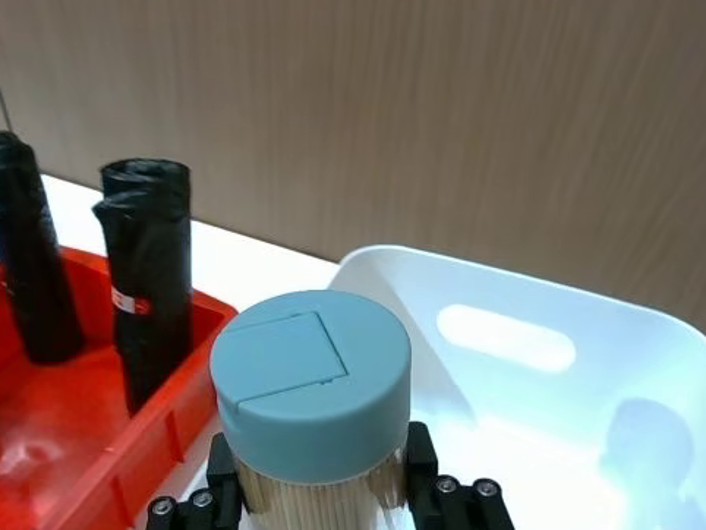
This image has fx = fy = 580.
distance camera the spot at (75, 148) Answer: Somewhere near 0.577 m.
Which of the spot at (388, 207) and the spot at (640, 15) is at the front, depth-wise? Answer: The spot at (640, 15).
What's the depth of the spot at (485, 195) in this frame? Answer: About 0.437 m from the camera.
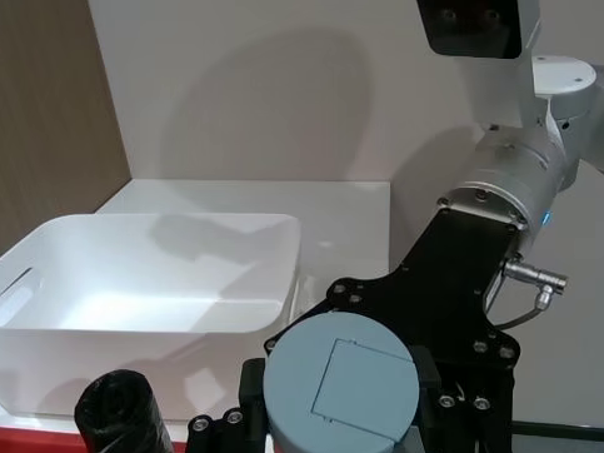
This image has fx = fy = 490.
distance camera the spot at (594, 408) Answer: Somewhere near 1.066 m.
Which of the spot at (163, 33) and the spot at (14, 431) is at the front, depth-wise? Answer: The spot at (14, 431).
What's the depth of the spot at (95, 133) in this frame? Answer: About 0.824 m from the camera.
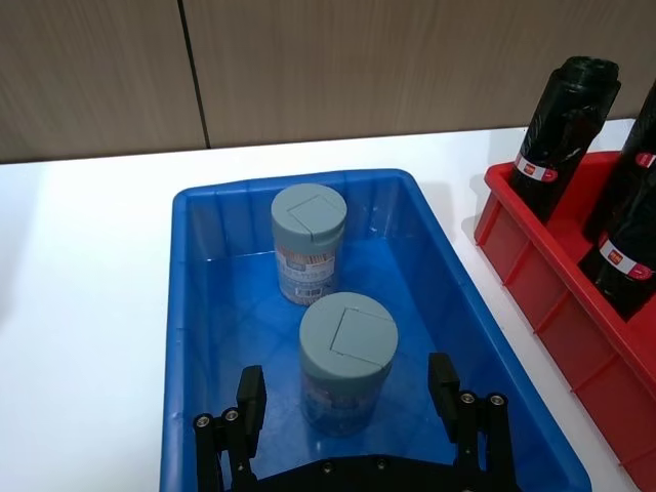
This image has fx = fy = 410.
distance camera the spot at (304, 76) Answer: Somewhere near 0.411 m.
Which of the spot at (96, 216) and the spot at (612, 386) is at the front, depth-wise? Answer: The spot at (612, 386).
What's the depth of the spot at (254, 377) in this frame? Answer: About 0.169 m from the camera.
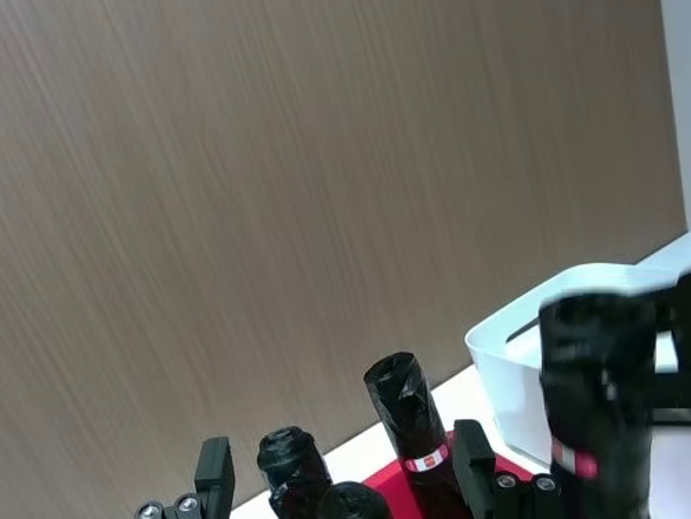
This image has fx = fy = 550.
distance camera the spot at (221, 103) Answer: Somewhere near 0.512 m.
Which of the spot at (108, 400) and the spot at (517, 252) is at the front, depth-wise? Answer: The spot at (108, 400).
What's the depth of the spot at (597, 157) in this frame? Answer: About 0.751 m from the camera.
